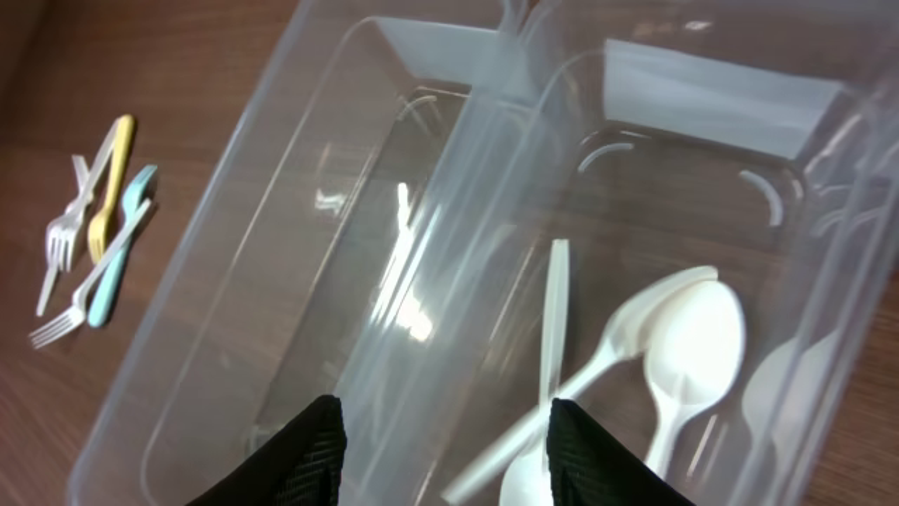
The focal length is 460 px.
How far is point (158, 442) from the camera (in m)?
0.259
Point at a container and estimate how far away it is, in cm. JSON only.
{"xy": [666, 132], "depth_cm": 23.4}
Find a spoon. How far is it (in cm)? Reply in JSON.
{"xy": [694, 356], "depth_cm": 20.3}
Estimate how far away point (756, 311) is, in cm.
21.2
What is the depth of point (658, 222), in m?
0.239
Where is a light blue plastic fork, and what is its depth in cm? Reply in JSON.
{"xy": [101, 304], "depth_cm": 40.8}
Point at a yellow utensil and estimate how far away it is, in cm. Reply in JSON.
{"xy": [99, 231], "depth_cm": 43.3}
